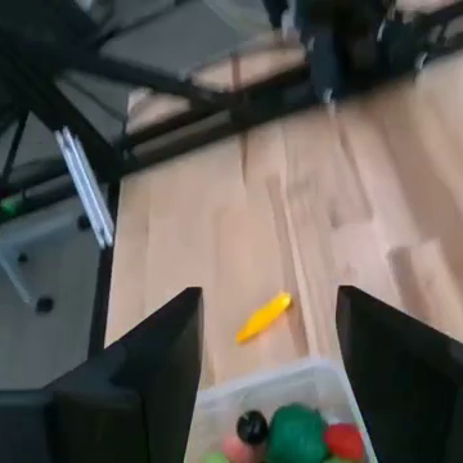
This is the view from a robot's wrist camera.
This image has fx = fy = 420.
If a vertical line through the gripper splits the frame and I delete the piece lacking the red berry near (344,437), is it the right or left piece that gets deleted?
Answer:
left
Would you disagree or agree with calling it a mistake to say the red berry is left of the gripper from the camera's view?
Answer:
agree
